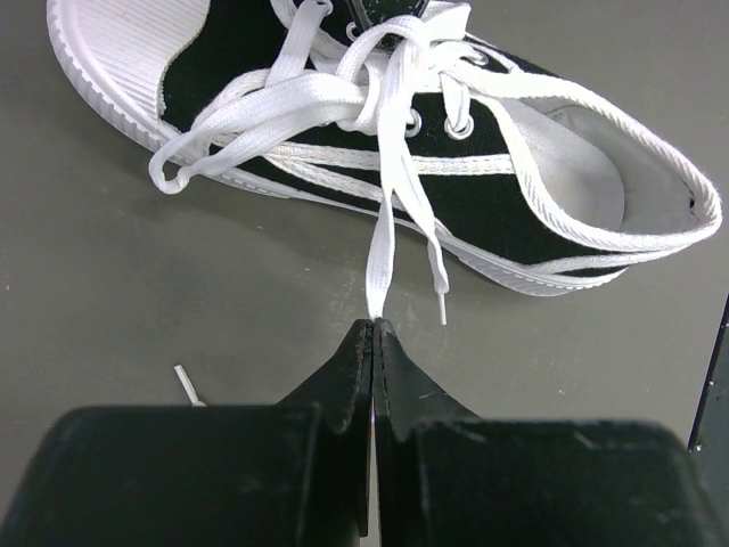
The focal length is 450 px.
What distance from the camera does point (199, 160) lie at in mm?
153

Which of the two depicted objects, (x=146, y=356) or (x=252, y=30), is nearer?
(x=252, y=30)

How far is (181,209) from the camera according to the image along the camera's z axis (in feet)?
0.61

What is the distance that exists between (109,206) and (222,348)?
0.240ft

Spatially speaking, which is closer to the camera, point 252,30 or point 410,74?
point 410,74

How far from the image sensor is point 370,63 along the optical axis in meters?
0.13

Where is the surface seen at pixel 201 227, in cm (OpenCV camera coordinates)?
(-7.2, -2.0, 18.7)

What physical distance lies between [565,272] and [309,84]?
0.12m

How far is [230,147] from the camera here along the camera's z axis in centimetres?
14.5

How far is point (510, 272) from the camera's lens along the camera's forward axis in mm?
193

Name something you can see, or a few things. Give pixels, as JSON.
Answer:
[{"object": "white lace strand", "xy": [386, 228]}]

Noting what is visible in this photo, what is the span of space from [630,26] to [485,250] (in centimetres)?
18.0

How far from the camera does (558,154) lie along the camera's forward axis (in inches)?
7.63

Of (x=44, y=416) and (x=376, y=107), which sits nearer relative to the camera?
(x=376, y=107)

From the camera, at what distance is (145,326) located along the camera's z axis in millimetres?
183

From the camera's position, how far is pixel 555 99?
0.16 m

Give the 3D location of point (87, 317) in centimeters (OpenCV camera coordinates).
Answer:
(-11.4, 1.7, 17.6)

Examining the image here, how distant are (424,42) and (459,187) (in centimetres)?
4.4
